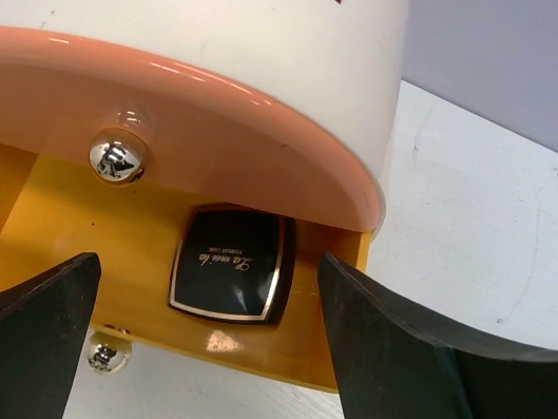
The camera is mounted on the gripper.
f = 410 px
**Question:** Determine whether the black compact @ (235, 254) is within 200 mm of the end-effector fingertips. (yes/no)
**Answer:** Yes

